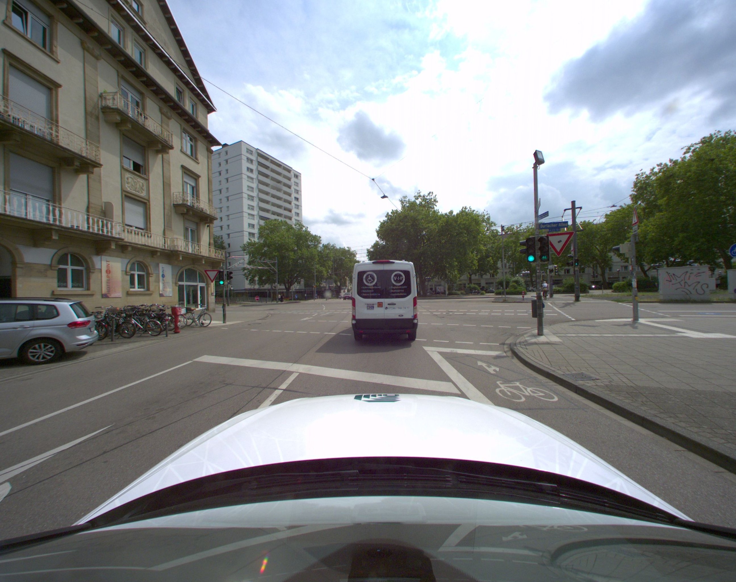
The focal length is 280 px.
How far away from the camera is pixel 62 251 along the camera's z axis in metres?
12.9

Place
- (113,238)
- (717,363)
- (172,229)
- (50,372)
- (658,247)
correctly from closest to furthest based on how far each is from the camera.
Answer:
(717,363) → (50,372) → (113,238) → (172,229) → (658,247)

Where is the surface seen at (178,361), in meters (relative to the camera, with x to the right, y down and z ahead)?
(-4.86, 1.78, 6.88)

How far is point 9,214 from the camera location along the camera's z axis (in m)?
10.4

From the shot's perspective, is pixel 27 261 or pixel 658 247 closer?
pixel 27 261

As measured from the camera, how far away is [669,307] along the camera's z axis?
1469cm

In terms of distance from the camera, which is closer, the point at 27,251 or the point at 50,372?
the point at 50,372

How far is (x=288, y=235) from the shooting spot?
221ft

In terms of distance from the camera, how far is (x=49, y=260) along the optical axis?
1228cm

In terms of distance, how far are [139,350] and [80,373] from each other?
2834mm

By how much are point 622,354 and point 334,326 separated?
9.76 metres

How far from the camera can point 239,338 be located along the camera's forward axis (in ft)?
33.3

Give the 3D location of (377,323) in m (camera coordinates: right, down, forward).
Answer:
(0.12, 0.97, 7.89)

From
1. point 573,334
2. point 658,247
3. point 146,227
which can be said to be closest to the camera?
point 573,334

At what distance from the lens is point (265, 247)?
241 ft

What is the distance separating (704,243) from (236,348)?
5313 cm

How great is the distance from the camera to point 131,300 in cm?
1648

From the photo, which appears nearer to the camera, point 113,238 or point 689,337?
point 689,337

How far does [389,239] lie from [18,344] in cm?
5370

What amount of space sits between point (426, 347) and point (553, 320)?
7.93 meters

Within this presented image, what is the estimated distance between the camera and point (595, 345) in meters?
6.57

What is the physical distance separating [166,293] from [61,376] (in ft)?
49.5

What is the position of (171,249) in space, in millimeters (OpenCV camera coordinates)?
(-14090, -2766, 19251)
